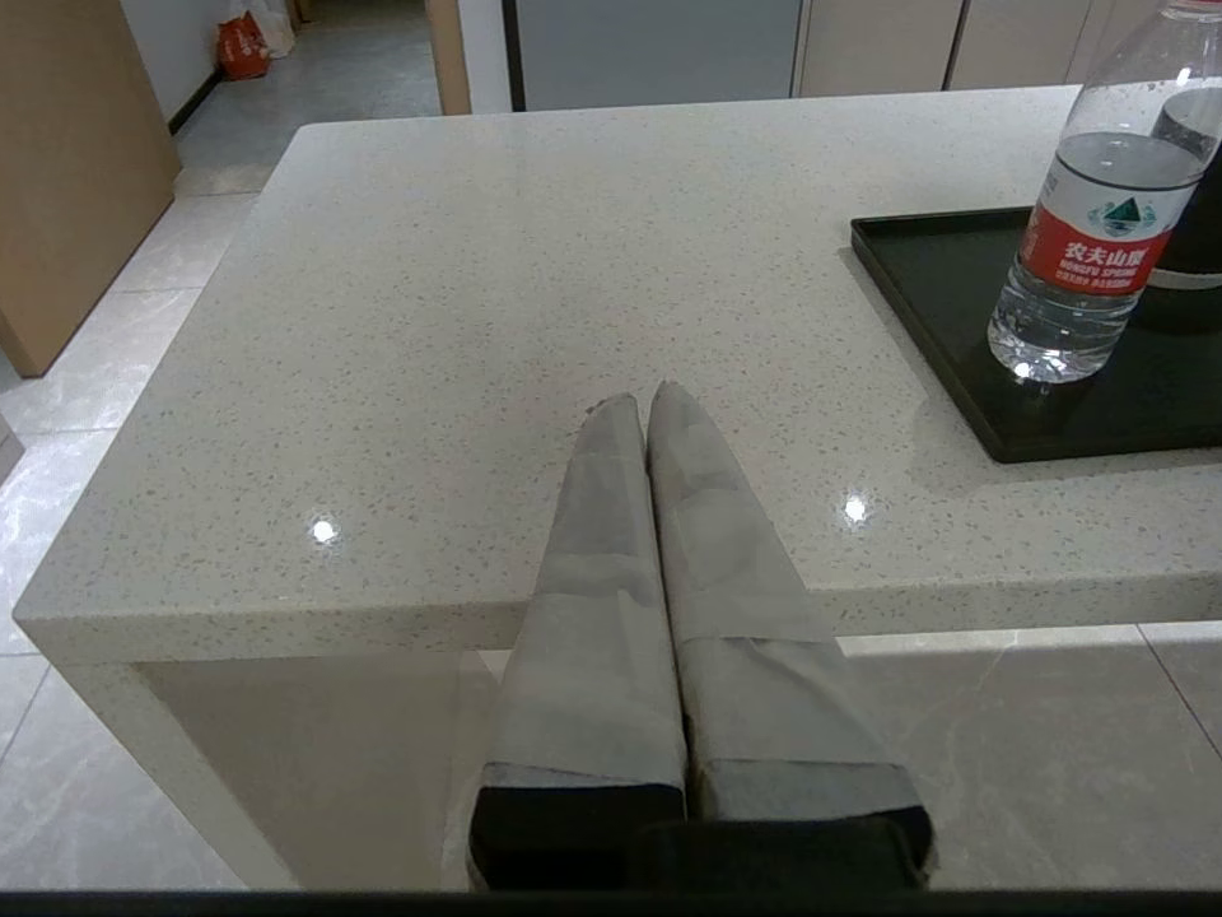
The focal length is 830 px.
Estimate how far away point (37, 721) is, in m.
1.064
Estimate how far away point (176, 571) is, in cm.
36.3
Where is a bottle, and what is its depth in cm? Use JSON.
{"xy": [1152, 110], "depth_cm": 36.5}
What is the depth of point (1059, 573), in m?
0.365
